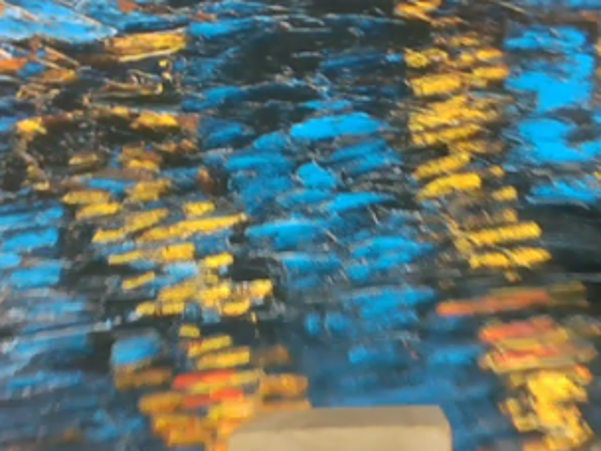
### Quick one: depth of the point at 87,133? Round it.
Looks like 40 centimeters.

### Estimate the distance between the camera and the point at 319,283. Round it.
Close to 39 centimeters.

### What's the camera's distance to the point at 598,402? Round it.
Estimated at 39 centimeters.

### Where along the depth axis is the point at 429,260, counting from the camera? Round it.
Roughly 39 centimeters from the viewpoint.

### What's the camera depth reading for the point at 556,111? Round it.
Its depth is about 39 centimeters.

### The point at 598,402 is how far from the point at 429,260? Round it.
About 10 centimeters apart.

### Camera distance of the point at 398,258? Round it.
Its depth is about 39 centimeters.

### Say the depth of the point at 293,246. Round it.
40 centimeters.

